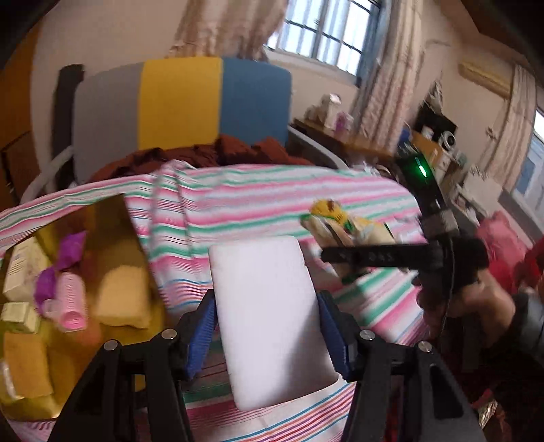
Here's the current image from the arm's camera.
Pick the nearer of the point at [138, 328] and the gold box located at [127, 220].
point at [138, 328]
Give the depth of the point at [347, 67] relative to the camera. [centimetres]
123.4
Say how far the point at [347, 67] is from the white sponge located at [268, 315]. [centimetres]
199.1
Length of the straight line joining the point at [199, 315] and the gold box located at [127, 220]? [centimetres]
29.2
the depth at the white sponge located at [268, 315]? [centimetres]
10.5
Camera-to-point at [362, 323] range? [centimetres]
23.9
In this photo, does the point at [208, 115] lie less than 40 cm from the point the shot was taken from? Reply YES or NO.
NO
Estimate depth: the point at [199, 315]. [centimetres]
8.9
